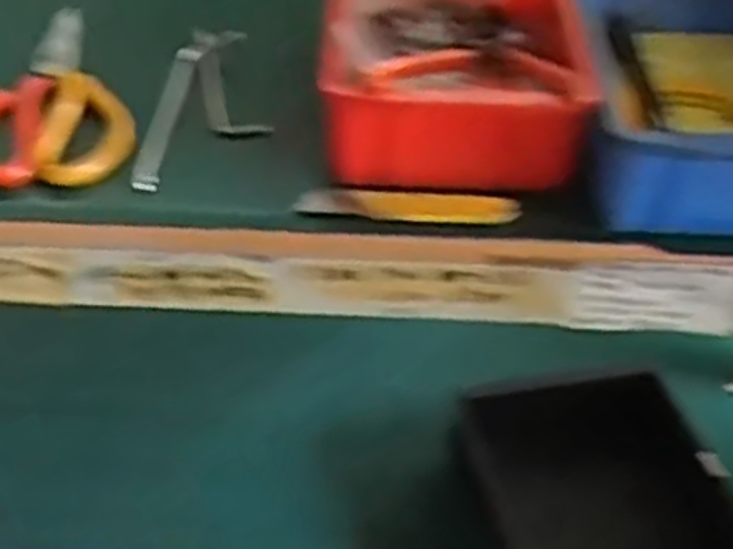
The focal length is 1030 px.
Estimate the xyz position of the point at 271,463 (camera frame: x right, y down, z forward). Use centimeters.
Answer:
(-8.3, 16.4, 88.6)

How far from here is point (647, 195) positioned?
1.610 feet

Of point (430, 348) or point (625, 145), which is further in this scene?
point (430, 348)

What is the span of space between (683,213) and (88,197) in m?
0.296

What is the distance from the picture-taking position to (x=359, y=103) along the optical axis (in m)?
0.500

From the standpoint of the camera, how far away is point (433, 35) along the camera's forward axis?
1.988ft

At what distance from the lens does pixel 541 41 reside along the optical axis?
24.27 inches

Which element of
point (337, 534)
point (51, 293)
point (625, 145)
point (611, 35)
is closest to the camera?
point (625, 145)

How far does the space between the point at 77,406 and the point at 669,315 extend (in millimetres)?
584

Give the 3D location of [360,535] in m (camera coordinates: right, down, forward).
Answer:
(-0.005, 0.224, 0.875)

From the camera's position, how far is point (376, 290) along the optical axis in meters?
0.527

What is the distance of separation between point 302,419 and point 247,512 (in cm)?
9.3

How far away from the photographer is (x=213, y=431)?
0.903m

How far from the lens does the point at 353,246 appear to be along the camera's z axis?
0.513 m

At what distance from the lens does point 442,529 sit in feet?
2.873

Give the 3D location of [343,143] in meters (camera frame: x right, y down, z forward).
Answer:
(-0.012, -0.066, 0.522)

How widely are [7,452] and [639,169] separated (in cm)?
67.1

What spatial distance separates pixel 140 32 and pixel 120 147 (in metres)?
0.377

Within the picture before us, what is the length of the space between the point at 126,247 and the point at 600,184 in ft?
0.776

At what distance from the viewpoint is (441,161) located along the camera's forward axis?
1.724 ft

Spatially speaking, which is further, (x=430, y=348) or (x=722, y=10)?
(x=430, y=348)

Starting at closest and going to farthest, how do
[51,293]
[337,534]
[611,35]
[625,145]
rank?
[625,145], [51,293], [611,35], [337,534]

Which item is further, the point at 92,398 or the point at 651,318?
the point at 92,398
